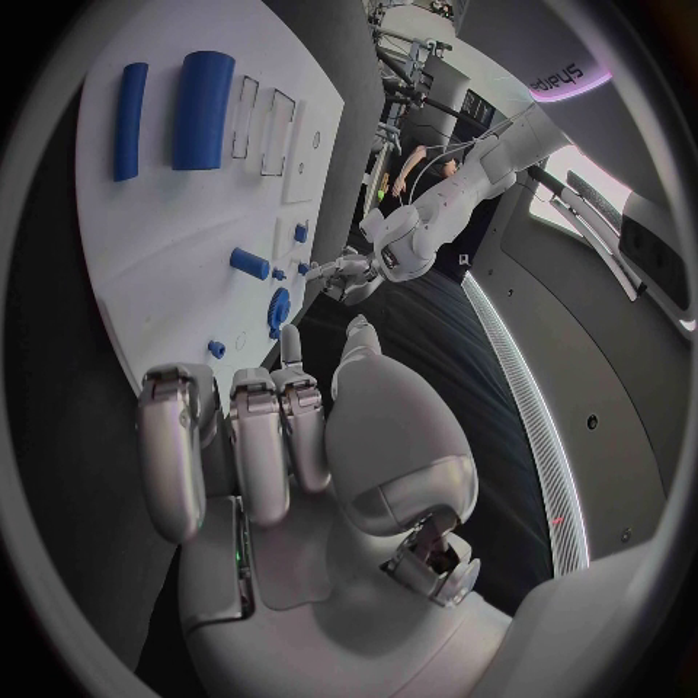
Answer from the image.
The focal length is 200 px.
between point [204, 355] and point [178, 326] which is further from camera
Format: JSON
Answer:
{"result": "point [204, 355]"}
Does the camera see point [258, 188] from a shorter distance than point [476, 322]? Format: JSON
Answer:
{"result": true}
What's the depth of point [198, 211] in this frame? Give it in meters. Format: JSON
Answer:
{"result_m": 0.105}
What distance is point [188, 239] from the camera at? Give it in meters. Format: JSON
Answer:
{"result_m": 0.105}
